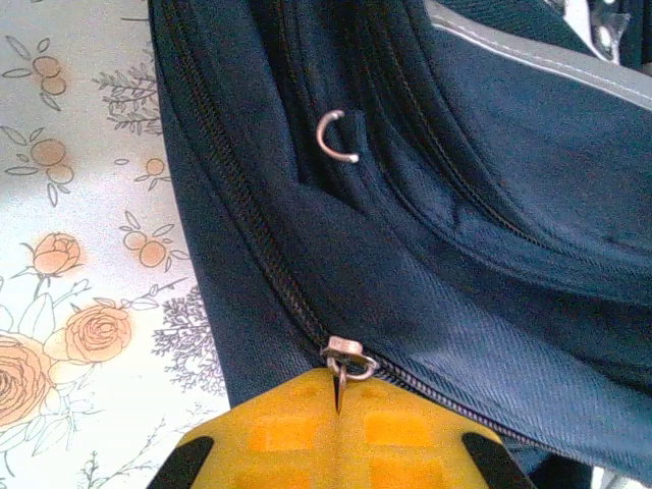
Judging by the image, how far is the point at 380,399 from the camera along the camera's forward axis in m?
0.075

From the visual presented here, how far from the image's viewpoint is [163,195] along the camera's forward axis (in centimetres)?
19.3

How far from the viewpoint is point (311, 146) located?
13.2 centimetres

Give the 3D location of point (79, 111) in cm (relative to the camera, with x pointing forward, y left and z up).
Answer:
(17.6, 11.2, 6.0)

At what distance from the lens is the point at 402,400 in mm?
75

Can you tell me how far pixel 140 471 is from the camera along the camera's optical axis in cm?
18.9

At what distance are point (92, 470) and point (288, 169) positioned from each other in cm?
17.0

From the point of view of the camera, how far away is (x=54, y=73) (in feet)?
0.563

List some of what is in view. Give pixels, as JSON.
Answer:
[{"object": "small metal ring", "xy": [336, 138]}]

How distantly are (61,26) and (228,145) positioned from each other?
11.5 centimetres

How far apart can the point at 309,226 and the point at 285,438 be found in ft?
0.196

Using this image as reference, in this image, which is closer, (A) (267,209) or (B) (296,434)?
(B) (296,434)

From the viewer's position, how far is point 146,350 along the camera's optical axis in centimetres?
19.0

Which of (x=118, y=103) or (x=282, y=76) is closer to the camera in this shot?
(x=282, y=76)

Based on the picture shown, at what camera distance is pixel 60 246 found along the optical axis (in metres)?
0.174

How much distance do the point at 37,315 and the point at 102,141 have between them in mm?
82

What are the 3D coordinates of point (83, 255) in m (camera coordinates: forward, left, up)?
(0.178, 0.111, -0.005)
